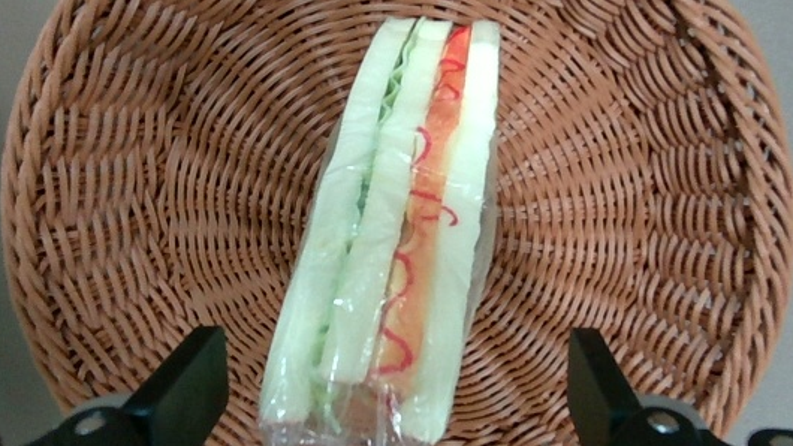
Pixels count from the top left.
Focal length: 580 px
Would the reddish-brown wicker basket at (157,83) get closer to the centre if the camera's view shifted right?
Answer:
No
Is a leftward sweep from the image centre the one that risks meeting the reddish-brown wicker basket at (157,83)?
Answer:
Yes
